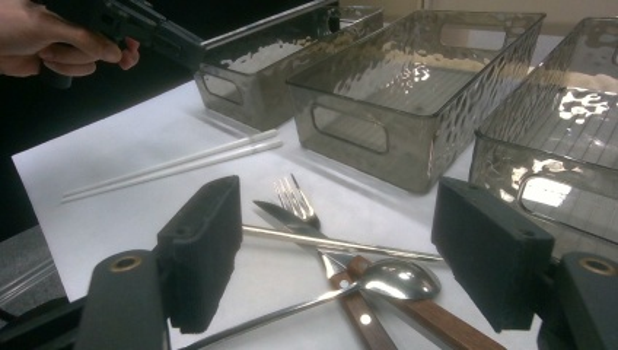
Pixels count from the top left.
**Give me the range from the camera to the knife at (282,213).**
It's about 264mm away.

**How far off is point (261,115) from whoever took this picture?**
It's 373mm away.

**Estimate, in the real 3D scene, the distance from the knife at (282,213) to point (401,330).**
It comes to 125mm.

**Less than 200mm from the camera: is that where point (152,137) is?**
no

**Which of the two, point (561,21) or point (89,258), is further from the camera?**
Point (561,21), I'd say.

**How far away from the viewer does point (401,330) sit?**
That's 185mm.

